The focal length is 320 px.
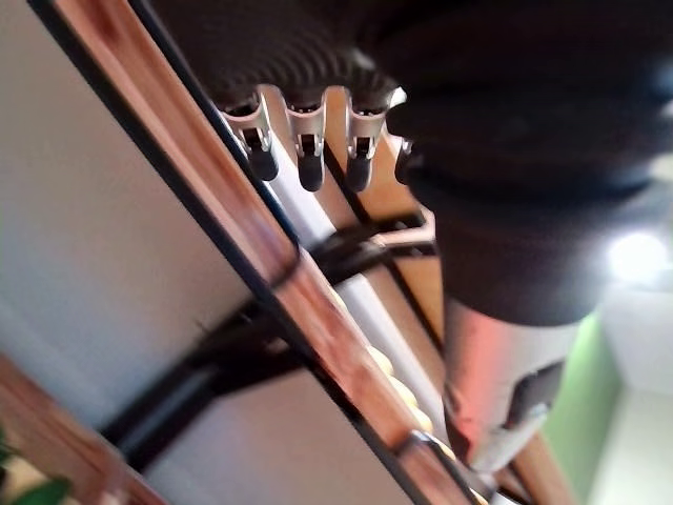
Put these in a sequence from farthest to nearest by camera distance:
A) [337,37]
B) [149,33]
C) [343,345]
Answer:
[343,345]
[149,33]
[337,37]

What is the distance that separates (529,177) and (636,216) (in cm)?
2.2

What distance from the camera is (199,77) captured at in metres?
0.079

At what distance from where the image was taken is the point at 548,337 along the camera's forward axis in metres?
0.106

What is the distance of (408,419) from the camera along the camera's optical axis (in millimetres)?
381

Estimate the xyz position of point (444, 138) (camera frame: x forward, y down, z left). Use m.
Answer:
(0.067, -0.026, -0.021)

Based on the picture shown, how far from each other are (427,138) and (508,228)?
1.05 inches

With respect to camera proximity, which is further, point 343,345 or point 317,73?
point 343,345

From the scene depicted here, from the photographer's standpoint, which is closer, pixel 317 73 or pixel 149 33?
pixel 317 73

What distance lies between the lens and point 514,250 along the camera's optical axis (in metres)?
0.074

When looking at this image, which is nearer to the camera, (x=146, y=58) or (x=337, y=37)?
(x=337, y=37)

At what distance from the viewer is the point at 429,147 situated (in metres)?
0.072

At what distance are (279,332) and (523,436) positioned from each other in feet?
0.767

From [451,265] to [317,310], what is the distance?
0.846ft

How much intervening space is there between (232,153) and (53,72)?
354 millimetres

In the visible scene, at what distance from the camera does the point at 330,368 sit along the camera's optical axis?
0.349 metres

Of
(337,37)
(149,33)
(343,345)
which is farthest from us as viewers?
(343,345)

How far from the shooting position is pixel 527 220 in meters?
0.067

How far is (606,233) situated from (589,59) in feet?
0.113

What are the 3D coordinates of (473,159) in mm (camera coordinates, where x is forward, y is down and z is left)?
(66, -21, -27)

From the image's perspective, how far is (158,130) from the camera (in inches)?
10.67

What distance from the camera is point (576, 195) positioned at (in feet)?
0.203

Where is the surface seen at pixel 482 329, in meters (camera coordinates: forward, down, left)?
(0.114, 0.024, -0.049)
